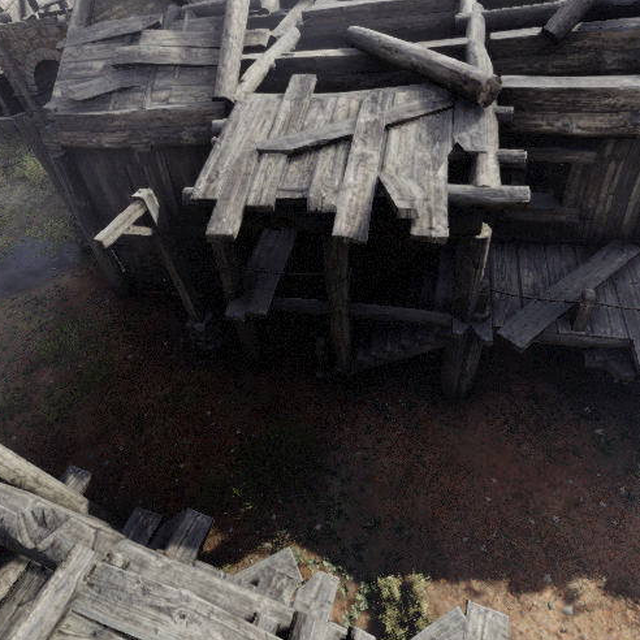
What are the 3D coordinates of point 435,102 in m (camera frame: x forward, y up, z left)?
(6.85, 3.63, -1.89)

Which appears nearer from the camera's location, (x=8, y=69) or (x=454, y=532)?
(x=454, y=532)

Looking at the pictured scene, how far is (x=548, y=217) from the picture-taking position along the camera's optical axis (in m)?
8.33

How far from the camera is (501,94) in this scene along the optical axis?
697 cm

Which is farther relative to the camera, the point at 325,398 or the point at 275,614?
the point at 325,398

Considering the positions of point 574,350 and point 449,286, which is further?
point 574,350

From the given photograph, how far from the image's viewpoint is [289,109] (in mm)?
7331

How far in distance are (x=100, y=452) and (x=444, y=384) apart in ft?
26.0

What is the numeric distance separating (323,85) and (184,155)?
12.0ft

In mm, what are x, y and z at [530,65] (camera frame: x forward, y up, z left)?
(8583, 5254, -4295)

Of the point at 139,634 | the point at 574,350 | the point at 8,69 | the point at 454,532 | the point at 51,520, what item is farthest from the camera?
the point at 8,69

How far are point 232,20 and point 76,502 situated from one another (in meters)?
9.48

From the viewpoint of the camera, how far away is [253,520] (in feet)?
26.9

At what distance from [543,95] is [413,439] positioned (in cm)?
676

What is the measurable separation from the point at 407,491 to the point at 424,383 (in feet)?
8.16

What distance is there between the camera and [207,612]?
3659 mm

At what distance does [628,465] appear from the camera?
27.2ft

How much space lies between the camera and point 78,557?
3904 millimetres

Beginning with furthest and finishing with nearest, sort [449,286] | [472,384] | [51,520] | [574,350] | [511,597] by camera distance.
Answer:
[574,350]
[472,384]
[449,286]
[511,597]
[51,520]

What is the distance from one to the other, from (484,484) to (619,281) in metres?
4.52

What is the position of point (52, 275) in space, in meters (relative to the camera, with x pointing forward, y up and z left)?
(13.93, 1.59, 9.37)

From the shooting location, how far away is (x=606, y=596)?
23.2 ft

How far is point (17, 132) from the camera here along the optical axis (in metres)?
11.7
